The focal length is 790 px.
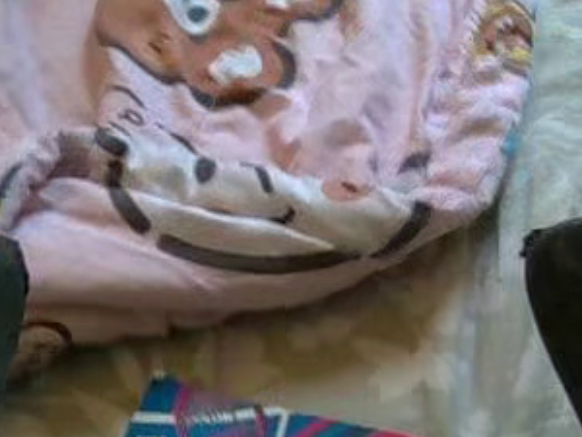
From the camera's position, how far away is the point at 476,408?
352 millimetres

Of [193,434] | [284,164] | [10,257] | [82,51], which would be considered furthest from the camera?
[82,51]

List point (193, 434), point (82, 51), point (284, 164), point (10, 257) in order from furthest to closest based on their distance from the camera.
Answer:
point (82, 51)
point (284, 164)
point (193, 434)
point (10, 257)

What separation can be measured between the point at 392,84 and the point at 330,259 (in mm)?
155

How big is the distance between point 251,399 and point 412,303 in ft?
0.31

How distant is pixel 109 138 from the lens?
41.4 cm

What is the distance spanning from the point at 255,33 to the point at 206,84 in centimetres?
5.9

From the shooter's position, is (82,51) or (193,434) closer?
(193,434)

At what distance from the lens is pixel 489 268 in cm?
40.3

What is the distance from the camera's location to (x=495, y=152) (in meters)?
0.43

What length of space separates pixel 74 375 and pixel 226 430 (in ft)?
0.28

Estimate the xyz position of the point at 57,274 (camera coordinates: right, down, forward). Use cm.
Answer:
(-10.7, 2.6, 35.4)

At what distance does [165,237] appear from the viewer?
36.8 centimetres

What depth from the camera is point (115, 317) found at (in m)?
0.37

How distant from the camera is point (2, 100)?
0.49m

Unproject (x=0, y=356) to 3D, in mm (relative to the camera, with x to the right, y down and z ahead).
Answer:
(-36, 17, 95)

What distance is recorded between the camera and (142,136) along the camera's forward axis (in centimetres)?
44.5

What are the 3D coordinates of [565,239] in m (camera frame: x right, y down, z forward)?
(0.033, 0.003, 0.094)

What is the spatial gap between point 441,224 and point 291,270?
0.253ft

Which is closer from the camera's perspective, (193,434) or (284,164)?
(193,434)

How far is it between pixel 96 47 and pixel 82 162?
157mm

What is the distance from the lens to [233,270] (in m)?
0.36

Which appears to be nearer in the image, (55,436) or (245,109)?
(55,436)
